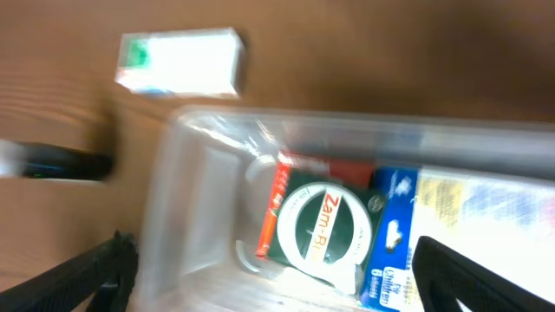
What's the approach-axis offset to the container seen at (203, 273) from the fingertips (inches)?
4.7 in.
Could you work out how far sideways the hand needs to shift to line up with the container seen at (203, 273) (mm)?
Left 68 mm.
